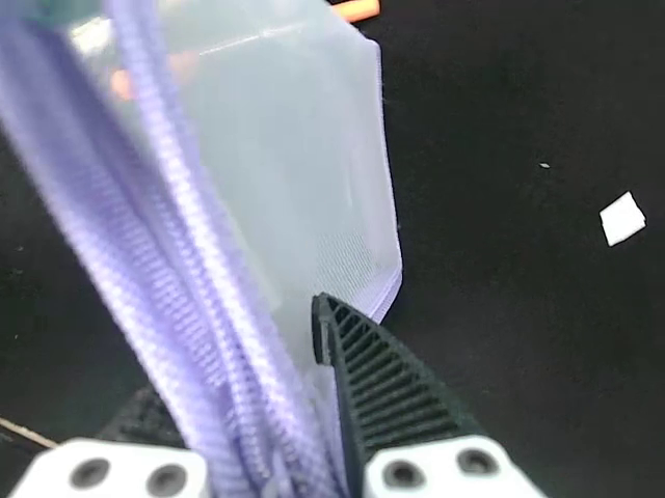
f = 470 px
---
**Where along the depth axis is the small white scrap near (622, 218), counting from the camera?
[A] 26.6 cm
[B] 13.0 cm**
A

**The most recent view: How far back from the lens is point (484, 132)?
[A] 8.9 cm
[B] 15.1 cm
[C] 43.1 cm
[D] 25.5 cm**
D

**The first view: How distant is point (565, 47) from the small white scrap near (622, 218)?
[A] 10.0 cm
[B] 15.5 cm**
A

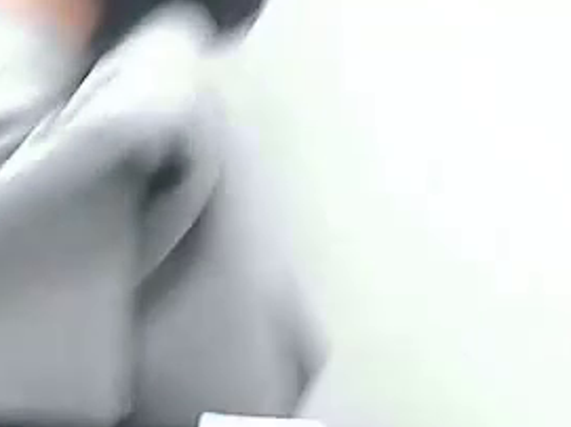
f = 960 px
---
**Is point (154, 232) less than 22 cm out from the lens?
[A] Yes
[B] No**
B

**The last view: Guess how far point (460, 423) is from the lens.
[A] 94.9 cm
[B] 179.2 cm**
A

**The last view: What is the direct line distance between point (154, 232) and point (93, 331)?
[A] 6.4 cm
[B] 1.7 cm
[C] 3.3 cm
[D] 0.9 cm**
A

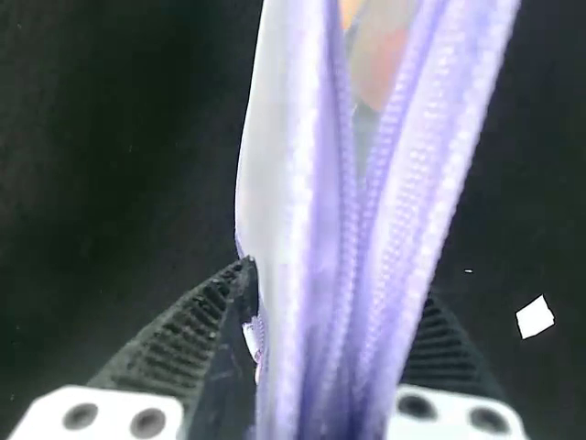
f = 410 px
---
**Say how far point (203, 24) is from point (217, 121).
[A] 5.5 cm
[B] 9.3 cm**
A

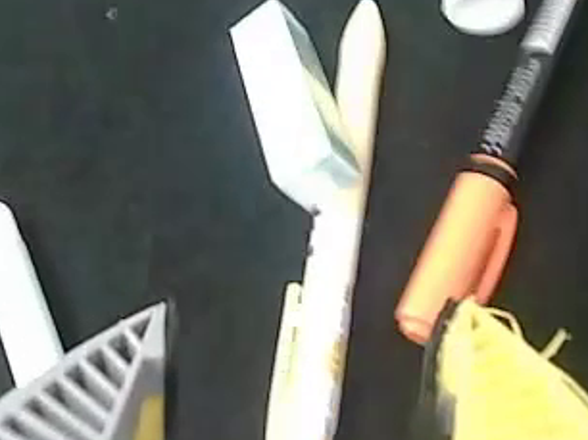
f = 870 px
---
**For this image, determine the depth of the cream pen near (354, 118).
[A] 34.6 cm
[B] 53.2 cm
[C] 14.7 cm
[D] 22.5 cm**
D

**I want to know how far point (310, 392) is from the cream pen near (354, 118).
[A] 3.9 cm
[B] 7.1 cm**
B

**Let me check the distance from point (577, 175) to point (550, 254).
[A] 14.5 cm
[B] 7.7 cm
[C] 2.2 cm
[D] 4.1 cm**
C

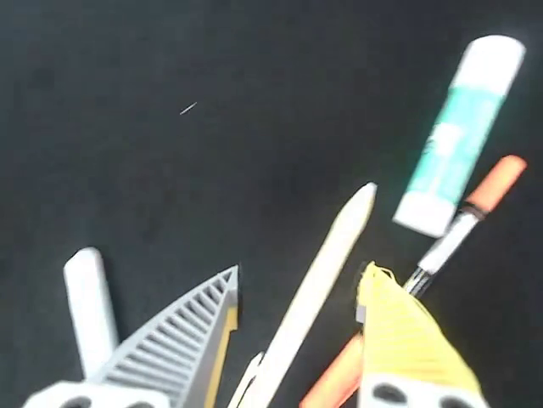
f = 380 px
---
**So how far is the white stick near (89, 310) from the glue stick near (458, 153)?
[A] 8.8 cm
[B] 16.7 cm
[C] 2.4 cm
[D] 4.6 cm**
B

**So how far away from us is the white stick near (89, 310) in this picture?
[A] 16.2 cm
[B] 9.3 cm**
A

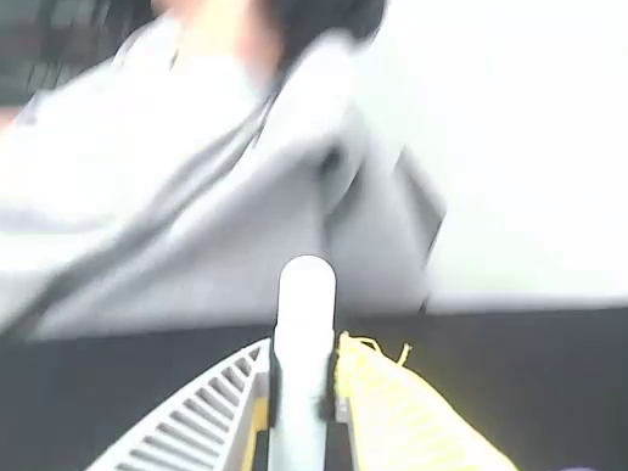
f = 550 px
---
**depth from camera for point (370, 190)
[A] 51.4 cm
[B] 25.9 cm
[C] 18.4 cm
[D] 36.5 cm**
A

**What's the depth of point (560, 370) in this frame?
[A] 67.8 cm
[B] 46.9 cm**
B

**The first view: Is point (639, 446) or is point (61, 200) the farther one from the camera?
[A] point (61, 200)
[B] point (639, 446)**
B

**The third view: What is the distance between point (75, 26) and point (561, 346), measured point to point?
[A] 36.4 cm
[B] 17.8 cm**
A

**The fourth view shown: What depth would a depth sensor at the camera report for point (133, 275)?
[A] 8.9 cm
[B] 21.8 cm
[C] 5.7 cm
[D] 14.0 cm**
B

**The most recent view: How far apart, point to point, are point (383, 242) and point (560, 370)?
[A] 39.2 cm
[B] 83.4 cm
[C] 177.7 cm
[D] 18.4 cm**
D

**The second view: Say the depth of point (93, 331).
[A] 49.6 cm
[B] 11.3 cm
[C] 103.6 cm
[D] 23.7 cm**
A

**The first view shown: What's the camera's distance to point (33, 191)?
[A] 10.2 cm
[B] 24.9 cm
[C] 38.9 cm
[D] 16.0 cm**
B

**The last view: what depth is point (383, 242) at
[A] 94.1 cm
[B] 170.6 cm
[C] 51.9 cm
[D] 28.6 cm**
C

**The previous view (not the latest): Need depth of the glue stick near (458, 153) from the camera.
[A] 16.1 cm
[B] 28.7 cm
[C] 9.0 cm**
A

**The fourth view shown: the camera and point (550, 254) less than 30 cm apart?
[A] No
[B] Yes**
B

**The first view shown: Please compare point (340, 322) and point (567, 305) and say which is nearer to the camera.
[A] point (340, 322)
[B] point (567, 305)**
A

